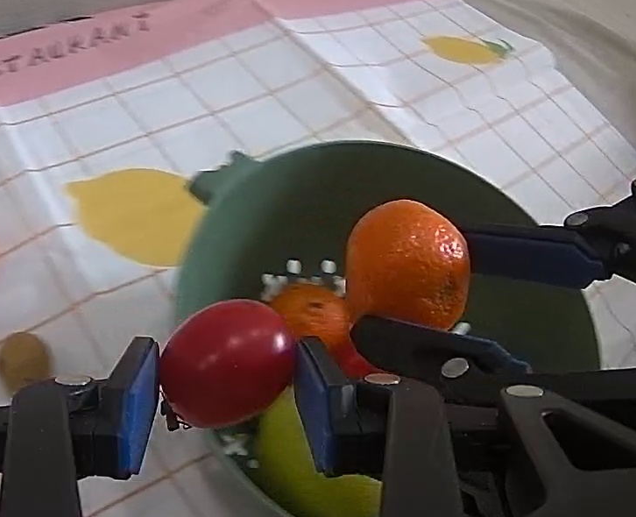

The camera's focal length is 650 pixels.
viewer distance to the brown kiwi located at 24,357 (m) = 0.27
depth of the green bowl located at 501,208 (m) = 0.32
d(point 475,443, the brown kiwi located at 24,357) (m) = 0.24
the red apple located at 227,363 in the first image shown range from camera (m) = 0.14
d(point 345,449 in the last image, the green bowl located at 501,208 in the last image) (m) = 0.24
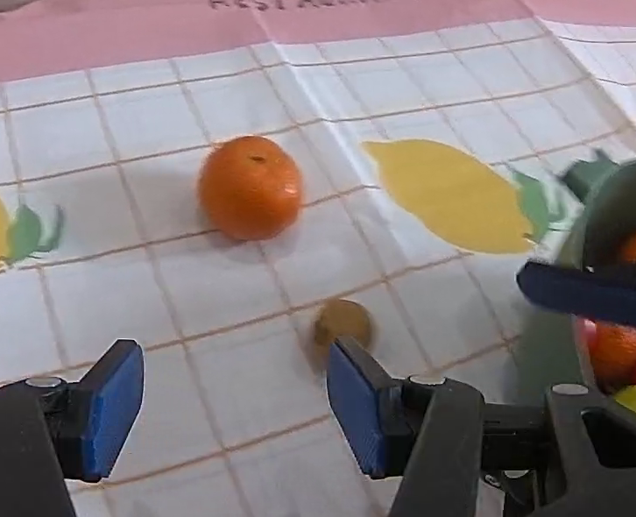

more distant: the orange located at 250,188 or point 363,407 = orange located at 250,188
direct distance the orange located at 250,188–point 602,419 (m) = 0.20
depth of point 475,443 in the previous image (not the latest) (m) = 0.10
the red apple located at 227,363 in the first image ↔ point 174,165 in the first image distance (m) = 0.27
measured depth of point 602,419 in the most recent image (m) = 0.09
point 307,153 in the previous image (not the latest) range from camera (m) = 0.30
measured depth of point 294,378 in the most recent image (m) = 0.27
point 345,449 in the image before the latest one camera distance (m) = 0.11
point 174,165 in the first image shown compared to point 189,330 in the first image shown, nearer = point 189,330 in the first image shown
